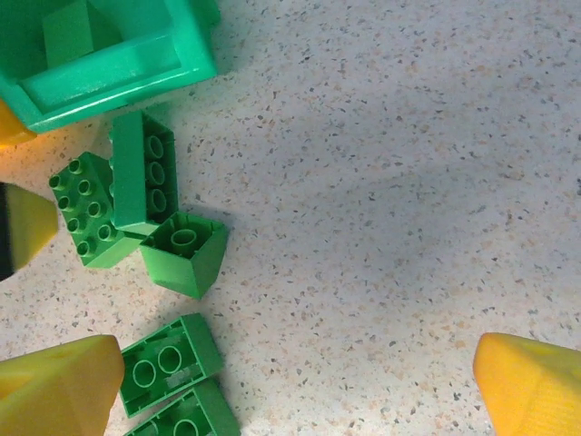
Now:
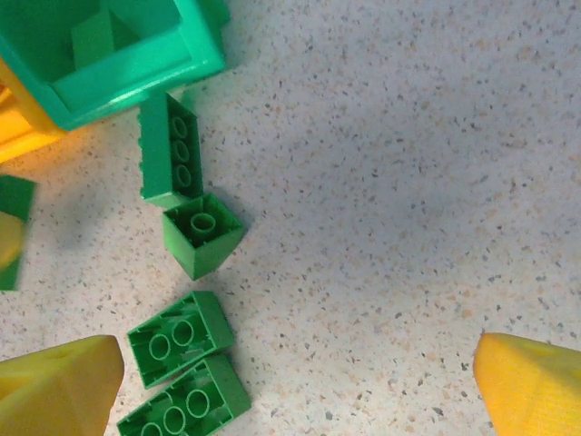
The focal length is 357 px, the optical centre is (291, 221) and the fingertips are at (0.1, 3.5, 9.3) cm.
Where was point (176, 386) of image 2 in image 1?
[162, 415]
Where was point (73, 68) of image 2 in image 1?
[45, 65]
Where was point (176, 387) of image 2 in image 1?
[162, 416]
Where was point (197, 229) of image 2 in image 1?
[178, 244]
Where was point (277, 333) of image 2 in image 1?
[268, 358]
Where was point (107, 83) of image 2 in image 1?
[84, 84]
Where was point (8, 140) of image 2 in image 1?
out of view
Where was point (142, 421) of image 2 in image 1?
out of view
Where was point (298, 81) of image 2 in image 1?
[293, 93]
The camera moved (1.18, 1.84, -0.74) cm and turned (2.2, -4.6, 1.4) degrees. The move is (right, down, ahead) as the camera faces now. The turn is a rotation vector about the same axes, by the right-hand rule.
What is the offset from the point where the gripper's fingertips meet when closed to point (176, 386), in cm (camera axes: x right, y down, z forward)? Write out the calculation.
Same point in image 1: (162, 415)
Lens distortion: small
Without the rotation = (162, 415) rotated by (-2.2, 4.6, -1.4) degrees = (196, 431)
Disparity in y = 431 - 386 = 45 px
Pixels from centre = 431 - 221 = 210 px
Depth = (focal length × move down - pixels from centre × move ahead) / disparity = (357 × 1.84 - 210 × (-0.74)) / 45 = (656.88 - (-155.4)) / 45 = 812.28 / 45 = 18.1 cm
Right of the camera = (x - centre x) × depth / focal length = (176 - 291) × 18.1 / 357 = -5.8 cm
Down from the camera = (y - centre y) × depth / focal length = (386 - 221) × 18.1 / 357 = 8.4 cm
From the fingertips = (right, down, depth) - fingertips = (-5.8, 8.4, 18.1) - (0.1, 3.5, 9.3) = (-5.9, 4.9, 8.8) cm
Would the fingertips close on that exact spot? no
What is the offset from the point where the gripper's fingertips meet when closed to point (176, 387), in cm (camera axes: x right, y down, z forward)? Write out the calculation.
Same point in image 1: (162, 416)
Lens distortion: small
Without the rotation = (162, 416) rotated by (-2.2, 4.6, -1.4) degrees = (196, 432)
Disparity in y = 432 - 387 = 45 px
Pixels from centre = 432 - 221 = 211 px
Depth = (focal length × move down - pixels from centre × move ahead) / disparity = (357 × 1.84 - 211 × (-0.74)) / 45 = (656.88 - (-156.14)) / 45 = 813.02 / 45 = 18.1 cm
Right of the camera = (x - centre x) × depth / focal length = (176 - 291) × 18.1 / 357 = -5.8 cm
Down from the camera = (y - centre y) × depth / focal length = (387 - 221) × 18.1 / 357 = 8.4 cm
From the fingertips = (right, down, depth) - fingertips = (-5.8, 8.4, 18.1) - (0.1, 3.5, 9.3) = (-5.9, 4.9, 8.8) cm
Would the fingertips close on that exact spot? no
